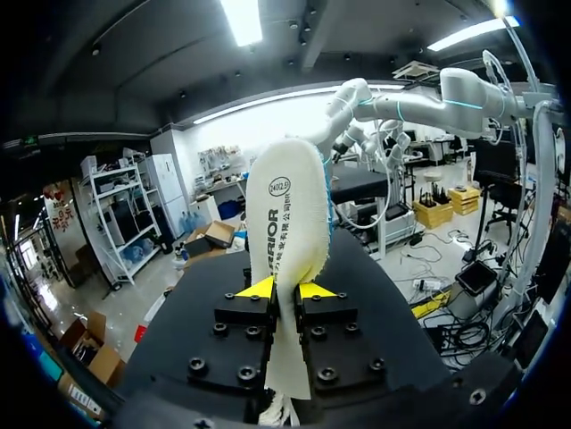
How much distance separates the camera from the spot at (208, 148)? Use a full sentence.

From the lens, the spot at (208, 148) is about 444.6 cm away.

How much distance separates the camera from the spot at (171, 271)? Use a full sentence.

From the lens, the spot at (171, 271) is about 225.6 cm away.

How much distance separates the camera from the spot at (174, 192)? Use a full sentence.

From the lens, the spot at (174, 192) is about 361.8 cm away.

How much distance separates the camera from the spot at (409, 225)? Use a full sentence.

From the lens, the spot at (409, 225) is about 162.4 cm away.

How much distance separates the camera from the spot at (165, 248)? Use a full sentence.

From the lens, the spot at (165, 248) is about 289.3 cm away.

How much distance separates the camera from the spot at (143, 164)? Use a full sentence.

From the lens, the spot at (143, 164) is about 290.5 cm away.

